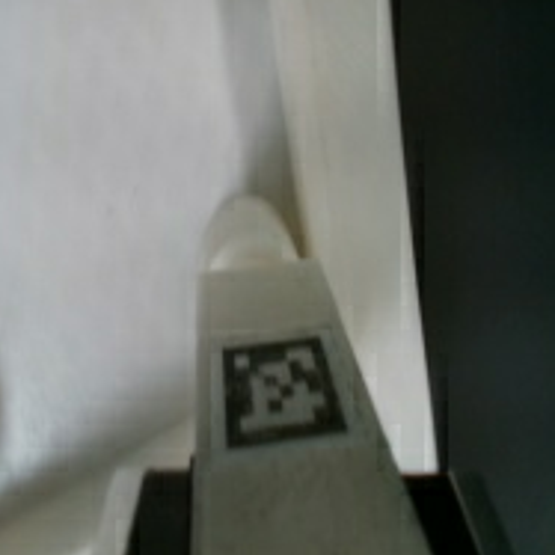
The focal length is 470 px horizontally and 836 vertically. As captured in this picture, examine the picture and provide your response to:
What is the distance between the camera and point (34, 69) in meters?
0.132

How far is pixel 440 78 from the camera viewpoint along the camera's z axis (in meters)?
0.150

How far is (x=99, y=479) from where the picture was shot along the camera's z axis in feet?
0.494

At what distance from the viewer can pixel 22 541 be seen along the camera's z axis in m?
0.144

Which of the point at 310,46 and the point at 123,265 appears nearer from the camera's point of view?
the point at 310,46

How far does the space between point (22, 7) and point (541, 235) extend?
16.9 cm

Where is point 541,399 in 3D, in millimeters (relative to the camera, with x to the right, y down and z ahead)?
(96, 25, 175)

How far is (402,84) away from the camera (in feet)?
0.488

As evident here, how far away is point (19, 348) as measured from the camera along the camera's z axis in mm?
144

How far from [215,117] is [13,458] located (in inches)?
3.54

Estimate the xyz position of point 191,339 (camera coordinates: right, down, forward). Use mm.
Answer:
(-28, 11, 151)

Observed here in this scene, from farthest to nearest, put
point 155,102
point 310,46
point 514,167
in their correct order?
point 514,167
point 155,102
point 310,46

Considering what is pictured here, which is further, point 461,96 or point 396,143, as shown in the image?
point 461,96

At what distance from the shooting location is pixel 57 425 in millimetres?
150

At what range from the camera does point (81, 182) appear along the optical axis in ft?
0.454

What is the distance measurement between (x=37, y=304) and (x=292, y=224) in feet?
0.263

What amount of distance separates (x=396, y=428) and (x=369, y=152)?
47 mm

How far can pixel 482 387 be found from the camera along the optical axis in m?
0.171

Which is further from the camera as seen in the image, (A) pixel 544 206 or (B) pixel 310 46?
(A) pixel 544 206

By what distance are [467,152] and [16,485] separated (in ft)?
0.522

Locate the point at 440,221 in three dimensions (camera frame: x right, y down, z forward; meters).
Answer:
(0.054, -0.011, 0.158)

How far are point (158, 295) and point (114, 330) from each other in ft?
0.051

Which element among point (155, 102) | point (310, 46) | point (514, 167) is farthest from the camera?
point (514, 167)
